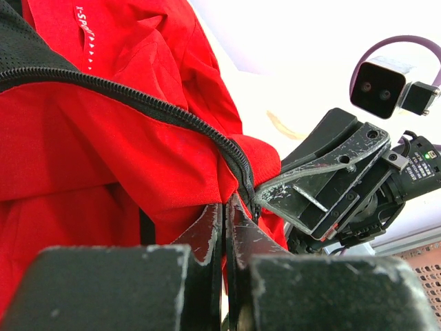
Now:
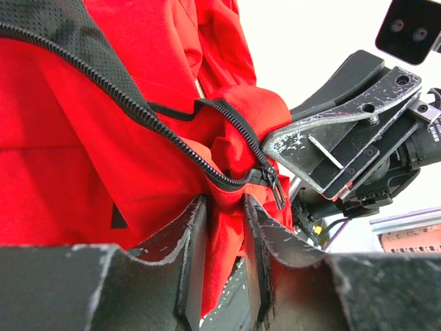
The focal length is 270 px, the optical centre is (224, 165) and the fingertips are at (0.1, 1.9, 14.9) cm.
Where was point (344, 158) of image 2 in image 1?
[328, 202]
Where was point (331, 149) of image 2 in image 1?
[316, 195]
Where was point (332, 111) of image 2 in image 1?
[312, 163]
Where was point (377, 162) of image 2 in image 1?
[358, 204]
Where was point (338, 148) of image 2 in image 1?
[322, 193]
